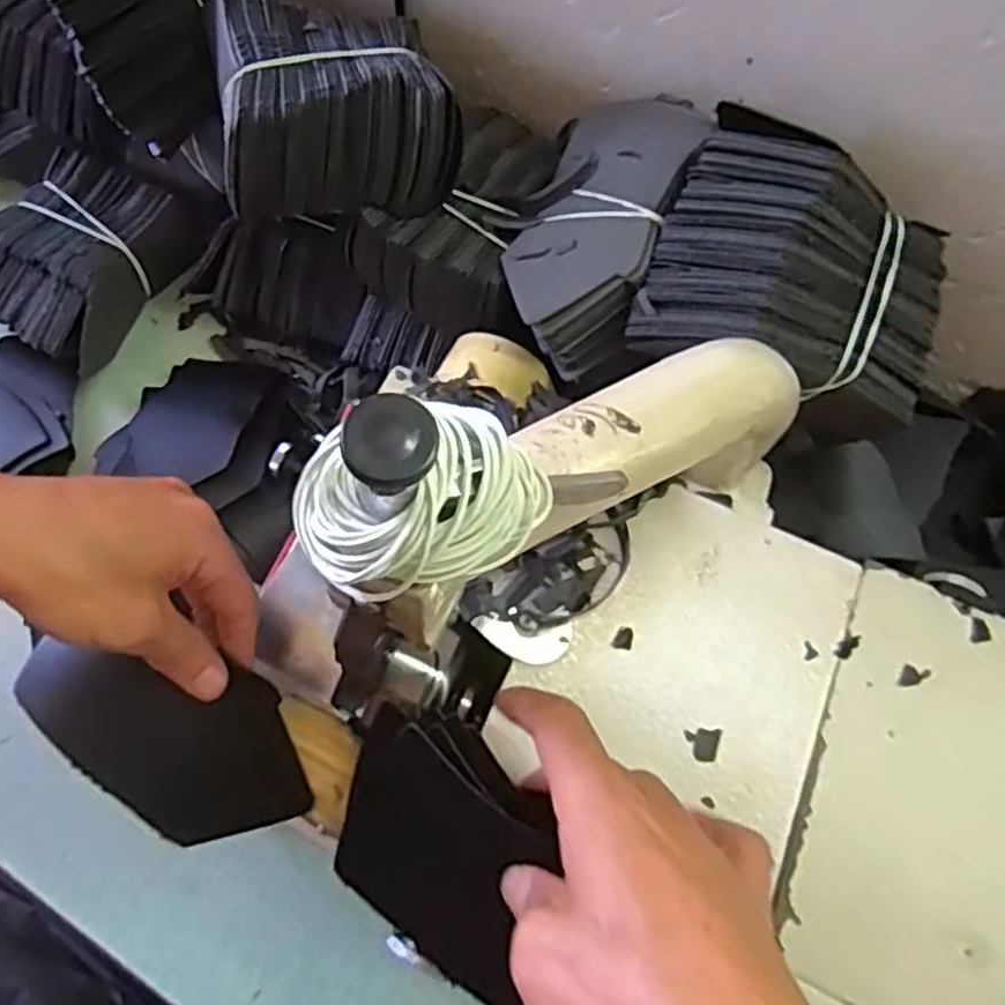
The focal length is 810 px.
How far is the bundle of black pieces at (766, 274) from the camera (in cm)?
39.3
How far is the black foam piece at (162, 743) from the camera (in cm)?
36.0
